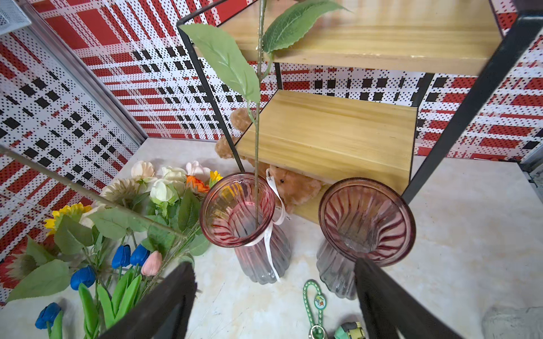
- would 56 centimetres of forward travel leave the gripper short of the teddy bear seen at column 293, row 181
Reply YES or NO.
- NO
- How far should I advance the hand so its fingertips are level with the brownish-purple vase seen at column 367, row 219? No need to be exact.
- 13 centimetres
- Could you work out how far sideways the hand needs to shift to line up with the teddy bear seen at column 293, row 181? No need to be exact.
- right 4 centimetres
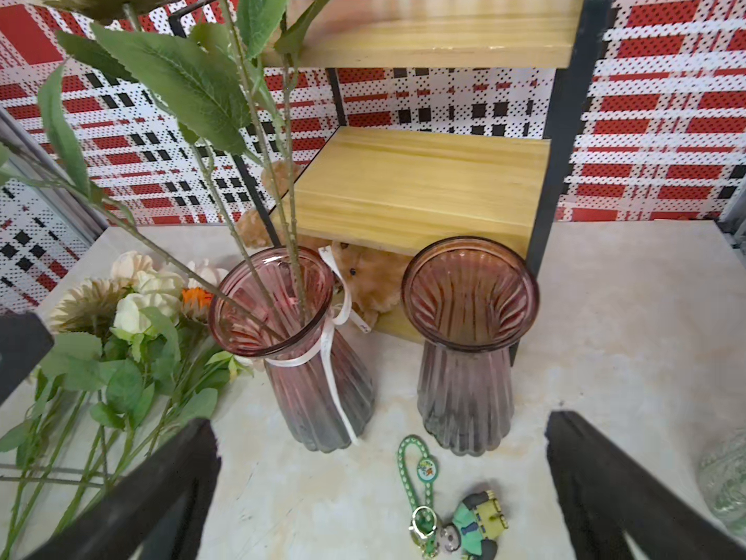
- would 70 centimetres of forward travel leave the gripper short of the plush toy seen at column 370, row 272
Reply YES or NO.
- NO
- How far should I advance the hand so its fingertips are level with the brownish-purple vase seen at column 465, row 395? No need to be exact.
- 15 centimetres
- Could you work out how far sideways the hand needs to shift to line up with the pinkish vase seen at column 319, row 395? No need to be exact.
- left 6 centimetres
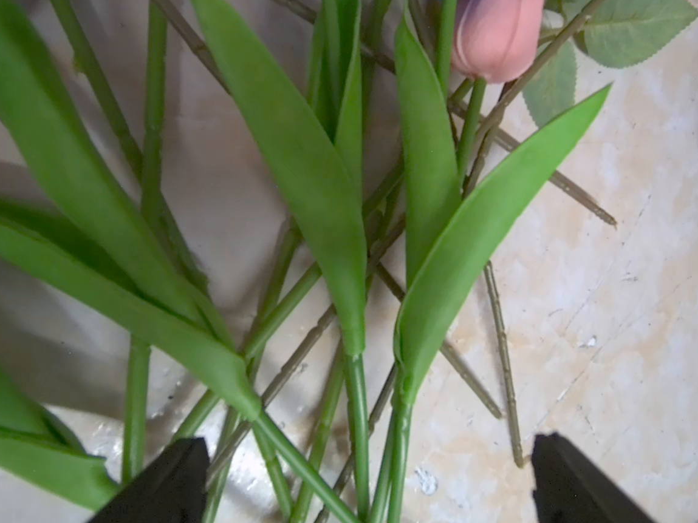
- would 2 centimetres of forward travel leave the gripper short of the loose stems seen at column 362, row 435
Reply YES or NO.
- YES
